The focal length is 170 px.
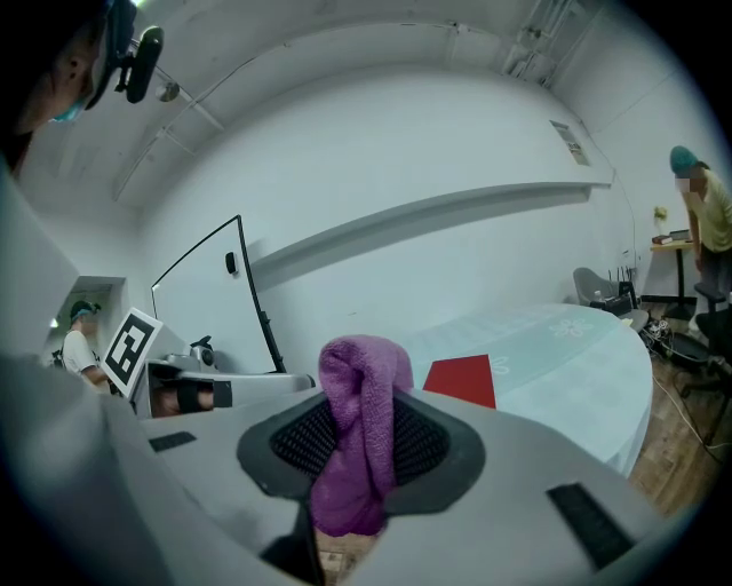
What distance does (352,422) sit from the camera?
8.2cm

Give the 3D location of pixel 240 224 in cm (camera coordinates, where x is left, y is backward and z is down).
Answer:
(66.7, -76.7, -39.0)

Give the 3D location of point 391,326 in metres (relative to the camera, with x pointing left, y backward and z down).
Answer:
(-0.157, -1.020, 0.174)

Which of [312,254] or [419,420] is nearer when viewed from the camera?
[419,420]

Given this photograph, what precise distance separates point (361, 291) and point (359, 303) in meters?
0.077

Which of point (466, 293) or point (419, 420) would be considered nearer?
point (419, 420)

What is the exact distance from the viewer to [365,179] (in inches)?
33.96

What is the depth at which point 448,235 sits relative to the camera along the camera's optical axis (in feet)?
3.218

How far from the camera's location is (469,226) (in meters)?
0.968

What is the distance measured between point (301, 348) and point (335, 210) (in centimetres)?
86.9

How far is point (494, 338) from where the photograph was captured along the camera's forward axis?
1.855 feet

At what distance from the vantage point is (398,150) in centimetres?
84.5

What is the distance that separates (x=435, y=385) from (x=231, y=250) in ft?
3.514

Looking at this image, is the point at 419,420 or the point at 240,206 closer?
the point at 419,420

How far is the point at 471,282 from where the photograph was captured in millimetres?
978

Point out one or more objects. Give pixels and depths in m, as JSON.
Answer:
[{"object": "book", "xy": [461, 378], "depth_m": 0.368}, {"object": "cloth", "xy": [356, 435], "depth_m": 0.081}]

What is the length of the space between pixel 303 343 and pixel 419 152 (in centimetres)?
139.3

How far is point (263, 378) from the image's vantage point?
11.3cm
